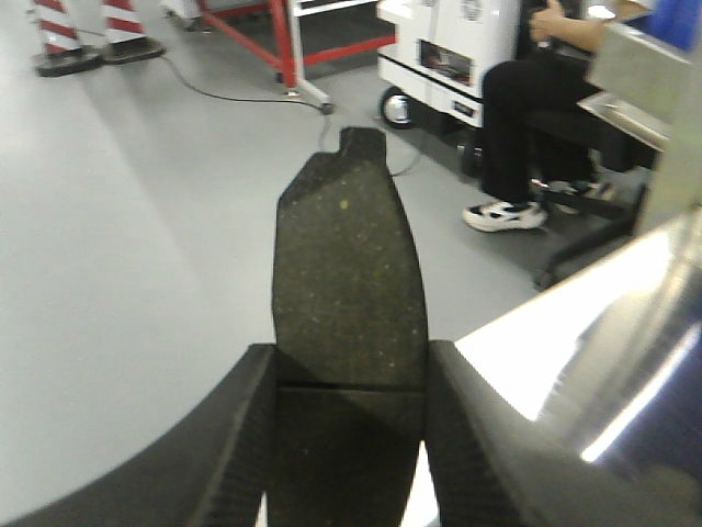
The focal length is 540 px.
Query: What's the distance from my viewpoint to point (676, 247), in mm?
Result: About 504 mm from the camera.
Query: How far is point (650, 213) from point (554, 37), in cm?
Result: About 89.6 cm.
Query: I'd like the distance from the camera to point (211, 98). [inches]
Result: It's roughly 108.7 in from the lens.
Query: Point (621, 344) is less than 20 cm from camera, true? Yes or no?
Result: no
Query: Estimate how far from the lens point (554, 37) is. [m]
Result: Depth: 1.354 m.
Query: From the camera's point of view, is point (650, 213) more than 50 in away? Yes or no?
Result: no
